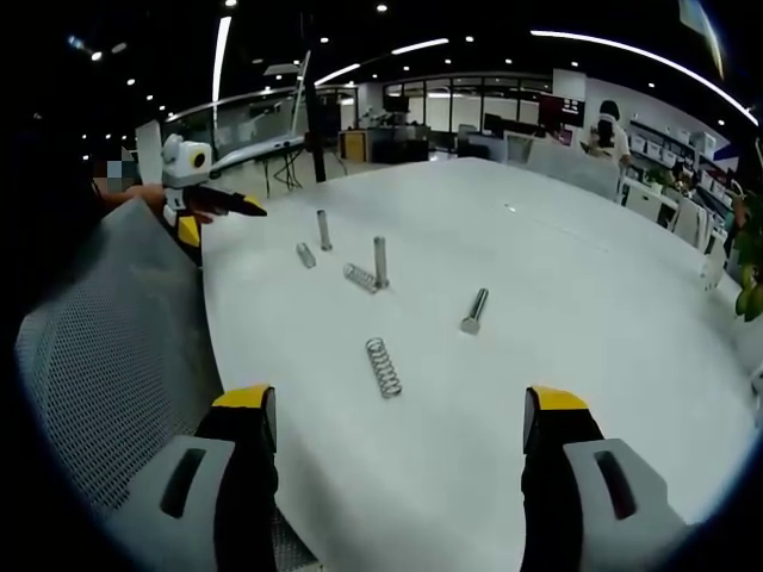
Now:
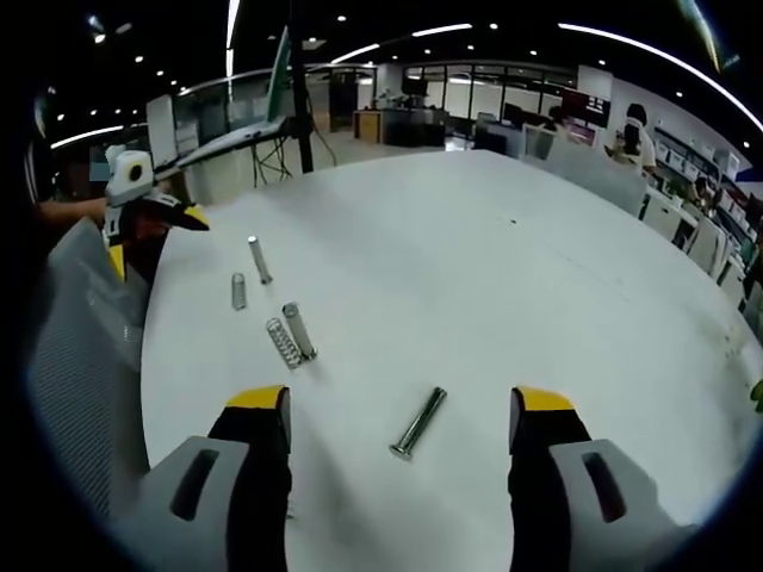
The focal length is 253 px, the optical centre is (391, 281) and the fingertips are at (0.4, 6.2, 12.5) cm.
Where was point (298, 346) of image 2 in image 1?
[377, 274]
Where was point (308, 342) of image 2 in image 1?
[384, 271]
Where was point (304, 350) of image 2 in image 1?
[381, 279]
